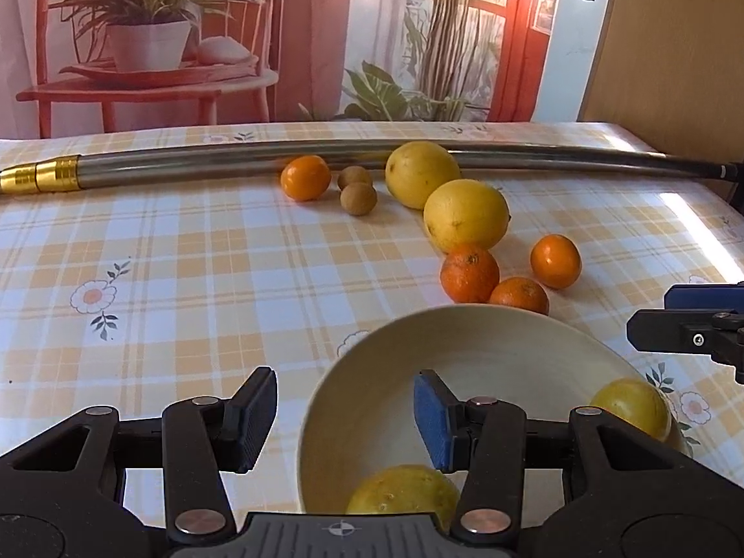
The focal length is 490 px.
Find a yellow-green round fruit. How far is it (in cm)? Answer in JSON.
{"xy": [634, 400], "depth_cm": 19.4}
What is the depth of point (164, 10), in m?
0.661
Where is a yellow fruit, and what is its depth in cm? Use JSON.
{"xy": [461, 210], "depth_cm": 31.9}
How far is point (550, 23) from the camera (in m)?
0.767
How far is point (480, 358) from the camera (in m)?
0.260
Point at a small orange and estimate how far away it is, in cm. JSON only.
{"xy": [554, 254], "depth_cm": 31.4}
